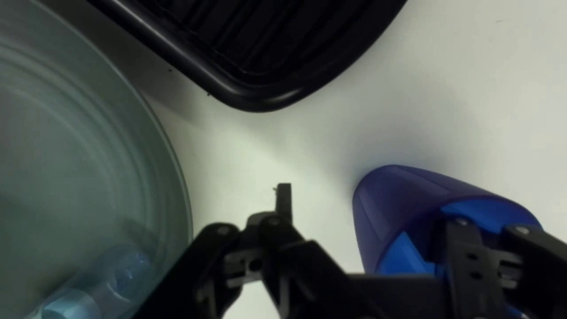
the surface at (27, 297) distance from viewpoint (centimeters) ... 21.6
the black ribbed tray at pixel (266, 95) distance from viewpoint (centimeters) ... 16.3
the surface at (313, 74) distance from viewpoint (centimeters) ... 16.5
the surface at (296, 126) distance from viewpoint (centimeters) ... 19.9
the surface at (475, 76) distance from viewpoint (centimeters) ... 19.8
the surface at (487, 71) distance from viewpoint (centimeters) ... 19.8
